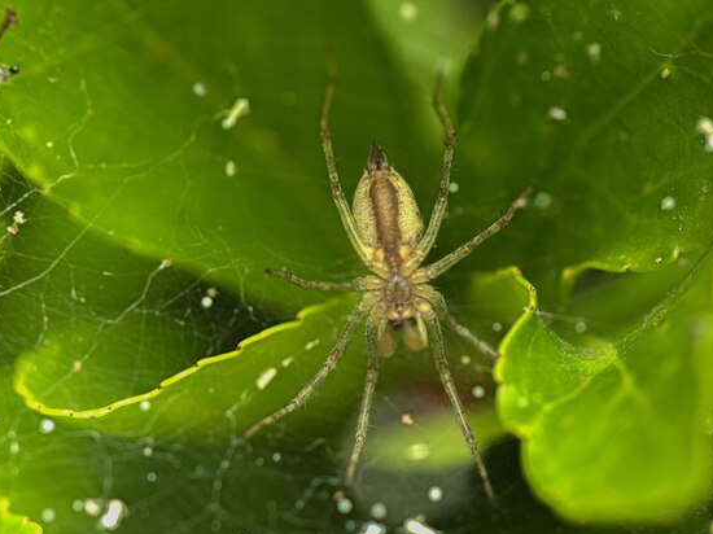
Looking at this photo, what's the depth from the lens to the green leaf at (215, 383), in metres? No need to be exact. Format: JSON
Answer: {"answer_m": 0.06}
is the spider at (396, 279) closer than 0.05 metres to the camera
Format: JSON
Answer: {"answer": false}
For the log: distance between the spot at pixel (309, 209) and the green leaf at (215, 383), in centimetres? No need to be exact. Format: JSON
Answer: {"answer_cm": 1}
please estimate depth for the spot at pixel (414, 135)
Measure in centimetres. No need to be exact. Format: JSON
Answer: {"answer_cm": 6}
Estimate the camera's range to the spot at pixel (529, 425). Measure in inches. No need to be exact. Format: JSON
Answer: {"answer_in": 2}
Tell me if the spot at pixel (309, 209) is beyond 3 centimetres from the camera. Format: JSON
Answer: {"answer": true}
